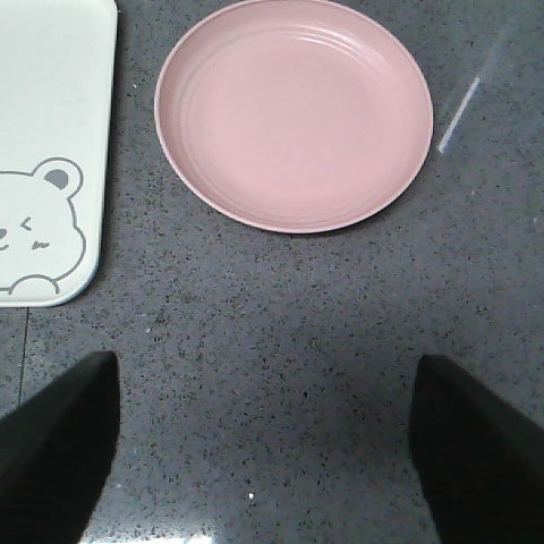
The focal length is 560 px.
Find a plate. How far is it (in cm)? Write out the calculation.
Position in the image: (294, 113)
Edges: (154, 116), (433, 116)
Span in pixels = 433 - 154 = 279 px
True span ~ 19.6 cm
Depth = focal length * true span / span in pixels = 560 * 19.6 / 279 = 39.3 cm
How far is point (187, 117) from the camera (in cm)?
40.9
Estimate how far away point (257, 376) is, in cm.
35.8
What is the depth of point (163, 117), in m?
0.395
